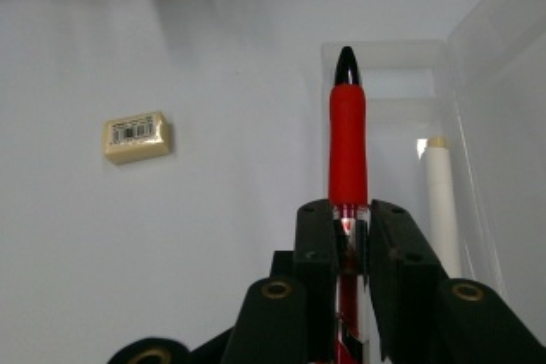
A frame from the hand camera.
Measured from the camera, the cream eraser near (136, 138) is 20 cm away.
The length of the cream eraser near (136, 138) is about 3 cm.
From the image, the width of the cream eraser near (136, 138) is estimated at 2 cm.
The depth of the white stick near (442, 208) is 18 cm.
